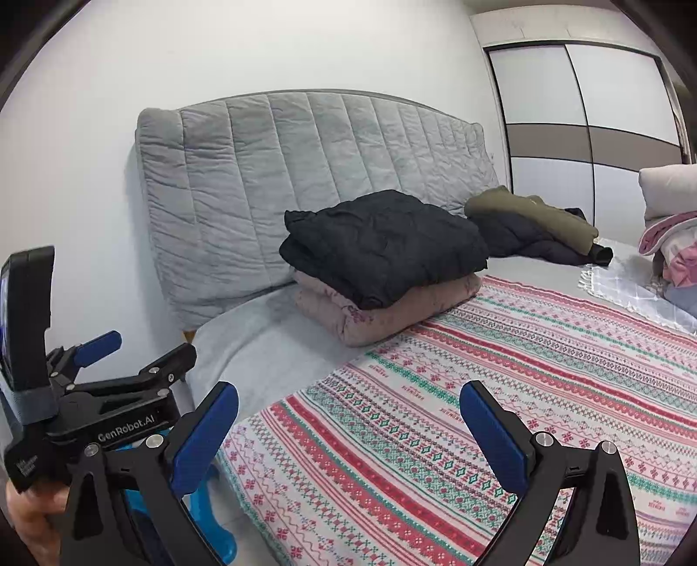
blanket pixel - (500, 370)
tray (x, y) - Can't see any tray.
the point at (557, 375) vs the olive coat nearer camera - The point at (557, 375).
